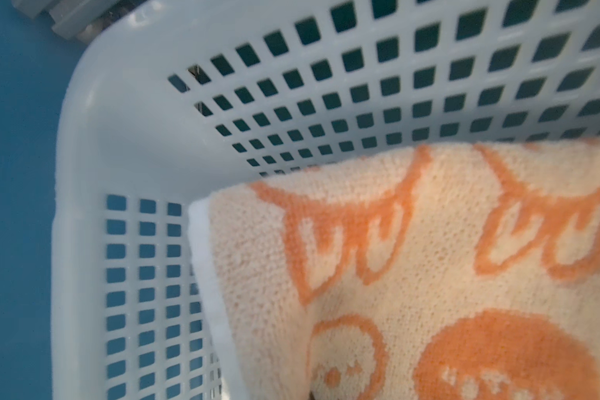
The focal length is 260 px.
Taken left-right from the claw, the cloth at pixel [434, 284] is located 5.2 centimeters right.
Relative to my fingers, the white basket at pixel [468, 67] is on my right.
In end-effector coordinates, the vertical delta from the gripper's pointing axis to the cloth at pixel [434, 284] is 3.6 centimeters up.
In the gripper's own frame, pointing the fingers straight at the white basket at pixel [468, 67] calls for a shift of 6.8 centimeters right and 9.7 centimeters up.
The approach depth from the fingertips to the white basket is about 4.7 centimeters.
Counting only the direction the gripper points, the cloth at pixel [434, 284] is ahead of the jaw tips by 0.9 centimeters.
